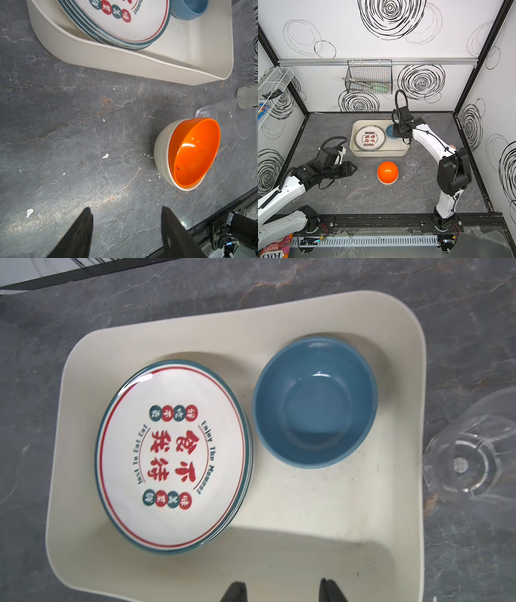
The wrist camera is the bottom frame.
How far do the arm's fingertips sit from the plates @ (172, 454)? 8.9 in
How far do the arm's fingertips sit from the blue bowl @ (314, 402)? 7.6 in
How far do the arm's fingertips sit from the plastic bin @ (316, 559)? 6.5 in
